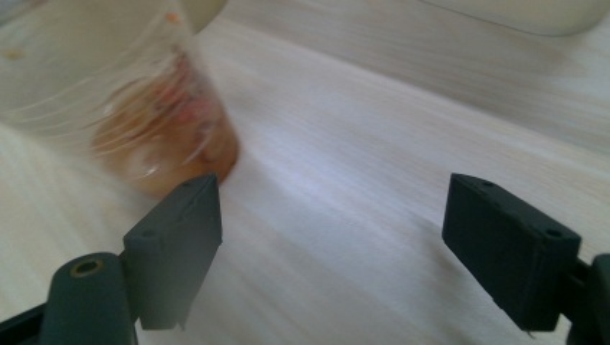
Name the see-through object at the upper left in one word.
Cup
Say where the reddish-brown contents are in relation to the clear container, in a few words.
Inside it, at the bottom
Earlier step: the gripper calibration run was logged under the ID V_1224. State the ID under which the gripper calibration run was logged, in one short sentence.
The gripper calibration run was logged under V_1224.
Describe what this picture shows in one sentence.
A gripper's two dark fingers are open above a pale wood-grain surface, with a clear plastic cup holding something reddish-brown at the upper left and parts of pale objects at the top edge.
Which is the more distant of the cup at pixel (143,108) and the surface at (497,115)?
The surface at (497,115).
Distance from camera: which is greater, the surface at (476,117) or the surface at (196,19)?
The surface at (196,19).
what depth is the surface at (180,164) at
127 mm.
How far do you reckon the surface at (328,128) is from the surface at (486,299)?
97 mm.
